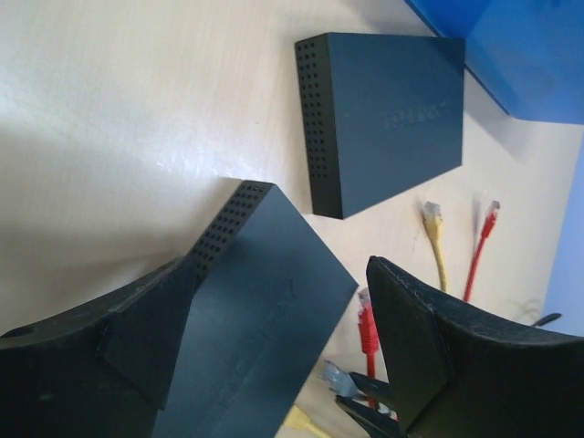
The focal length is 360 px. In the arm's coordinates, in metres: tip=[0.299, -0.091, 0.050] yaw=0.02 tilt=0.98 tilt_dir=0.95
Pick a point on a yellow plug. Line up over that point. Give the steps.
Yellow plug: pixel (297, 420)
Where the gripper would land: (253, 254)
Offset right in the image ~ 0.048 m
Offset up in the image ~ -0.124 m
Image right, in the arm's axes = (cos(yaw), sin(yaw)) = (cos(0.02), sin(0.02)) = (1.000, 0.020)
Image up, in the arm's axes = (-sin(yaw), cos(yaw)) = (-0.020, 1.000)
Move = offset right * image right + offset up * image up = 0.048 * (1.000, 0.020) + (-0.124) * (-0.020, 1.000) = (0.050, -0.123) m
Target = tip + move = (0.299, -0.091) + (0.050, -0.123) = (0.349, -0.214) m
Length of the move = sqrt(0.050**2 + (-0.123)**2) = 0.133 m
Already lined up (within 0.02 m)? 0.133 >= 0.02, so no
